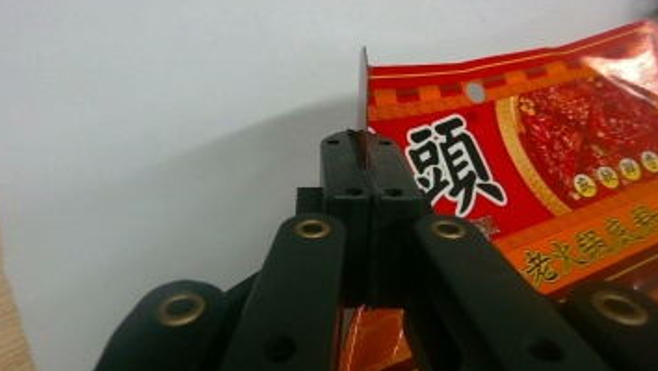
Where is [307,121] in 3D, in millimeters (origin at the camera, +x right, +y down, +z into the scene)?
(-8, -23, 143)

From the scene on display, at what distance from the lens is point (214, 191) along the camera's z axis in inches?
4.98

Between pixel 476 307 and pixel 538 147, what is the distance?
0.348ft

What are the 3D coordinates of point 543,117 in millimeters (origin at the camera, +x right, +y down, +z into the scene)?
(80, -25, 150)

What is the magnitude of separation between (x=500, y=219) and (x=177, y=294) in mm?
103

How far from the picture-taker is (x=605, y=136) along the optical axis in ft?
0.496

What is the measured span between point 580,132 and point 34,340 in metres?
0.187

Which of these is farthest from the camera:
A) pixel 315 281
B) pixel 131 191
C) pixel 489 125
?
pixel 489 125

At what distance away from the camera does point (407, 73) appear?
0.476ft

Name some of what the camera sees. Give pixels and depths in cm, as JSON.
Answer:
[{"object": "flat red-and-orange foil pouch", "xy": [565, 166], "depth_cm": 14.2}]

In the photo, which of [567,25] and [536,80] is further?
[567,25]

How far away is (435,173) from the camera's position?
13.2cm

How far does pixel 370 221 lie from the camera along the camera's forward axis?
0.285 feet

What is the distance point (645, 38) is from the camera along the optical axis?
0.534ft

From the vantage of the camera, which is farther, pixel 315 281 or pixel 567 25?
pixel 567 25

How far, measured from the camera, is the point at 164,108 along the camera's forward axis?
0.443 feet

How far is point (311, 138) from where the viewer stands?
14.0 cm
